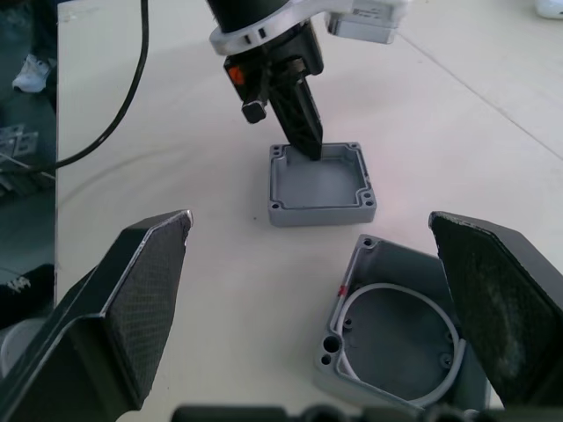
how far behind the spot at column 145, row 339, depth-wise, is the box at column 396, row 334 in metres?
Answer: 0.119 m behind.
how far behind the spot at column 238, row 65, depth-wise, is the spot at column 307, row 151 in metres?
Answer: 0.054 m behind.
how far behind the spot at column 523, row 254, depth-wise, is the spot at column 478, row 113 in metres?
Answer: 0.240 m behind.
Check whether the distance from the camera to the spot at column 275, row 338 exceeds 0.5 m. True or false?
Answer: False.
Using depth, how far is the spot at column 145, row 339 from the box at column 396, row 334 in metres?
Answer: That's roughly 0.156 m.
